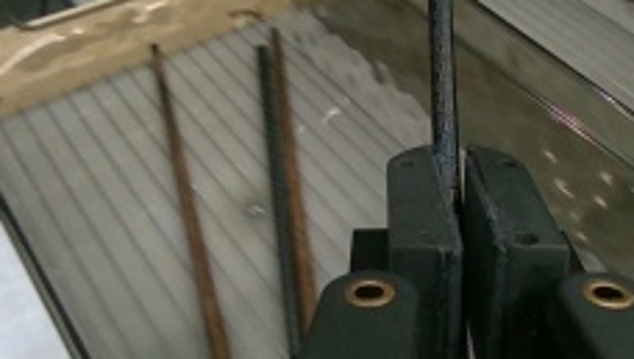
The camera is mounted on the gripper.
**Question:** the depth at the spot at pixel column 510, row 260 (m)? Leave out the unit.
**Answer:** 0.074

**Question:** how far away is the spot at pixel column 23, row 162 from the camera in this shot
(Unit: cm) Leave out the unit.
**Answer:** 27.9

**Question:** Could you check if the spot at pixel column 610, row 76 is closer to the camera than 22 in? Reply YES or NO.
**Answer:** YES

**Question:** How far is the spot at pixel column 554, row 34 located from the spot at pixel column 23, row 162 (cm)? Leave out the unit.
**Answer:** 28.3

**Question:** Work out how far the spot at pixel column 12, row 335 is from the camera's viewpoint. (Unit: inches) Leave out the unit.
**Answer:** 9.0

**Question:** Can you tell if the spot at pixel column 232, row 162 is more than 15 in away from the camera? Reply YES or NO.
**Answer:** NO

